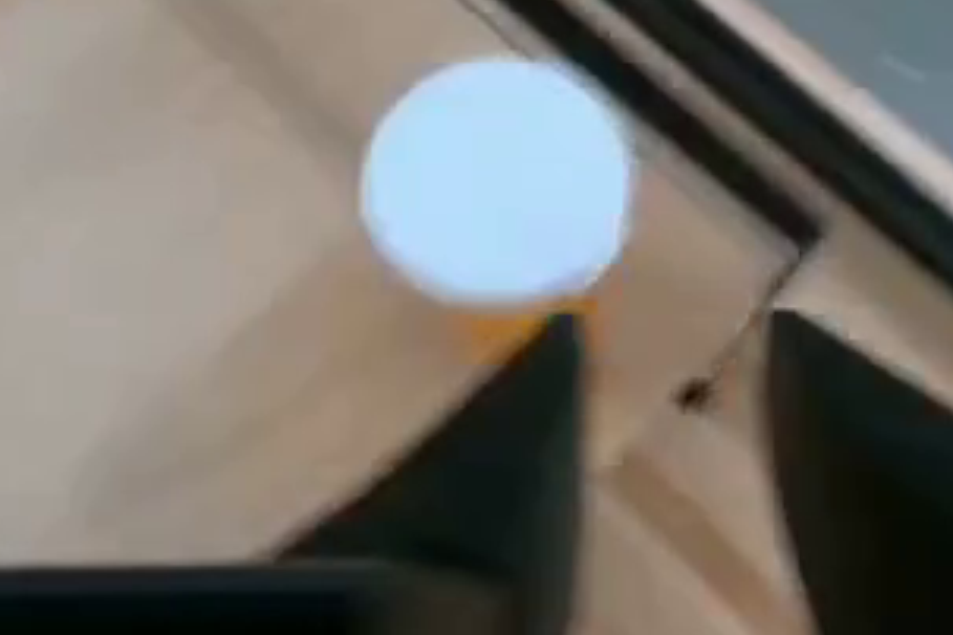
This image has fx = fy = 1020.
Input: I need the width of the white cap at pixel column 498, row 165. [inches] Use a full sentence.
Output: The real-world width of the white cap at pixel column 498, row 165 is close to 1.8 inches.
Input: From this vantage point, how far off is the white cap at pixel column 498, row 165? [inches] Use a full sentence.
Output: Judging by eye, the white cap at pixel column 498, row 165 is 6.7 inches from the camera.
